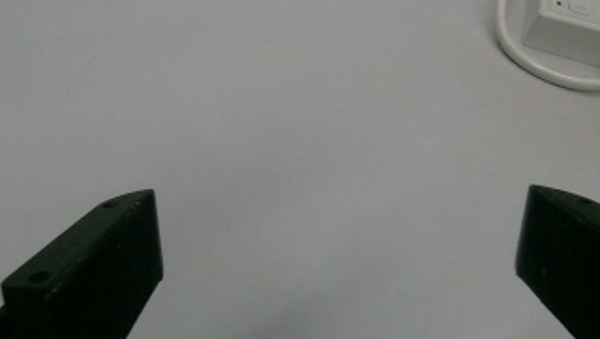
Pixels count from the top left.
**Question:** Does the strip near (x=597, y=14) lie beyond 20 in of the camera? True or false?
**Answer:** False.

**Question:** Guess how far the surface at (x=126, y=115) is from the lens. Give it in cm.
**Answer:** Around 21.4 cm.

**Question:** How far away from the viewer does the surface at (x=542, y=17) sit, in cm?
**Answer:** Around 28.0 cm.

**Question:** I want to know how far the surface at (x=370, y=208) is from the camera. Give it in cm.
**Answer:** Around 18.6 cm.

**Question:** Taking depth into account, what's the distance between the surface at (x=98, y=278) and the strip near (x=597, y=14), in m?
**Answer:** Around 0.350 m.

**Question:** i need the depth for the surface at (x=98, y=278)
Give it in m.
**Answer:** Around 0.069 m.

